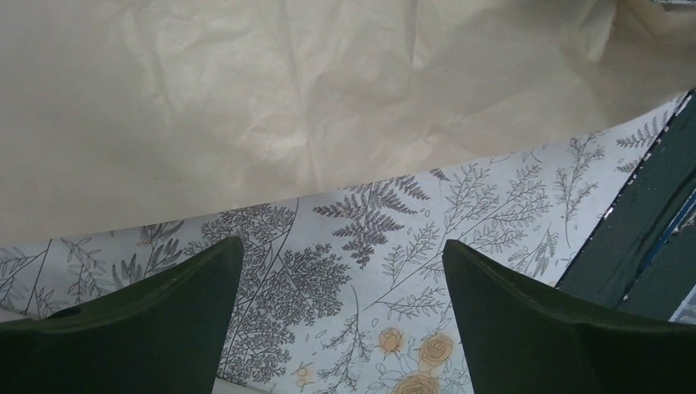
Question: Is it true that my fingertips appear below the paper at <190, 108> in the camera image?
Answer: yes

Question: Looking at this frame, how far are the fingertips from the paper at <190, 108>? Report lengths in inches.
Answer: 4.8

